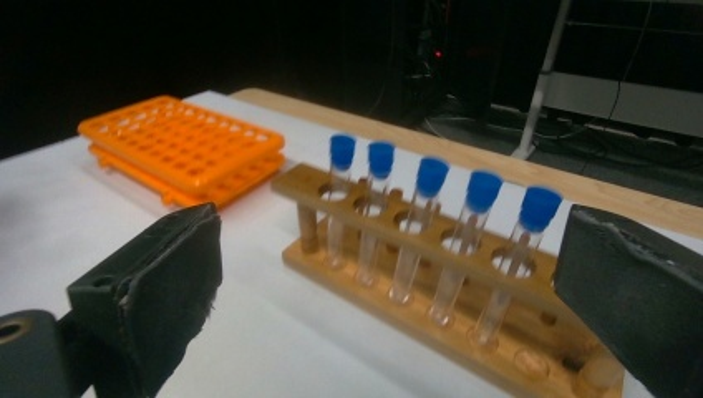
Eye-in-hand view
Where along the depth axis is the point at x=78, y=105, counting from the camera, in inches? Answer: It's 39.5 in away.
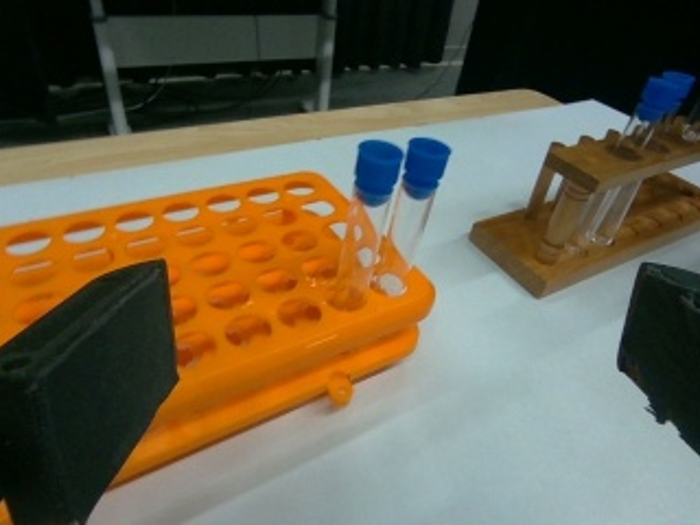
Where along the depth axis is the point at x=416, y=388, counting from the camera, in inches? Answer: It's 9.2 in away.
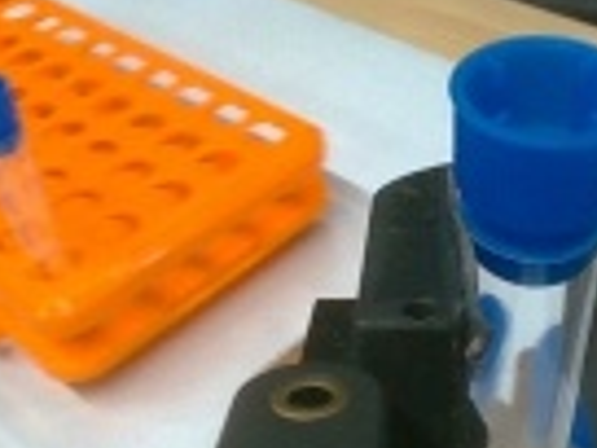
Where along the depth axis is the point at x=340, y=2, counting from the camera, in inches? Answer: It's 22.9 in away.
